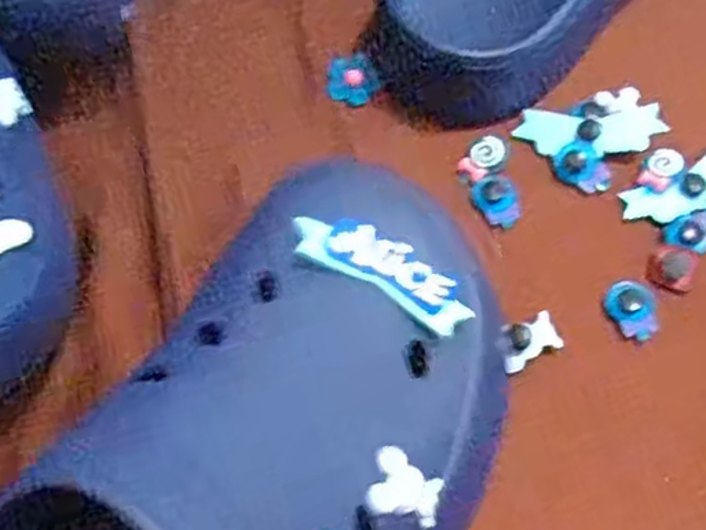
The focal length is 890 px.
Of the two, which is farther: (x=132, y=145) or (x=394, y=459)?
(x=132, y=145)

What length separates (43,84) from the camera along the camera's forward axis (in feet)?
1.219

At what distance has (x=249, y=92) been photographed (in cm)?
42.3

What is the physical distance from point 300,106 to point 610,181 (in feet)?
0.480

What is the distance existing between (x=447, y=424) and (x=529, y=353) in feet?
0.233

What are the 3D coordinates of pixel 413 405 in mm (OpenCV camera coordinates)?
(20, 45, 288)

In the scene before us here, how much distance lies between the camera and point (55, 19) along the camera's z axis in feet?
1.219

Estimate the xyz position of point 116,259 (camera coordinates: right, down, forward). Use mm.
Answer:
(-99, -2, 373)

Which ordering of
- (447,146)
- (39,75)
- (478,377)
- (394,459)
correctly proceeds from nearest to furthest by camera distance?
(394,459), (478,377), (39,75), (447,146)

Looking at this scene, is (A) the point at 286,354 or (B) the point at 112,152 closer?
(A) the point at 286,354

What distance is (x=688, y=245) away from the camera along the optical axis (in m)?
0.373

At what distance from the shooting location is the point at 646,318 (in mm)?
355

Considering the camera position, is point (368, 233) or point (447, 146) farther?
point (447, 146)

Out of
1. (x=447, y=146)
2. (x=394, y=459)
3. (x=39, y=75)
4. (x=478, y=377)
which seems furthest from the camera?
(x=447, y=146)

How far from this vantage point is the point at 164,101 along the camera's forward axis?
41.7cm

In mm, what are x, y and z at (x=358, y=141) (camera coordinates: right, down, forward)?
(3, -57, 412)

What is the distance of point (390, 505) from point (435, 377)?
47mm

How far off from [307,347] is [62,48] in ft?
0.602

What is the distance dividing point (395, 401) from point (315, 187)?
8.4cm

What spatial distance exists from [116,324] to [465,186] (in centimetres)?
16.3

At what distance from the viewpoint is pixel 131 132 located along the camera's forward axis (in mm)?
407

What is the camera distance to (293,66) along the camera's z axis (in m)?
0.427

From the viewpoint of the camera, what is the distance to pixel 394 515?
0.872 ft
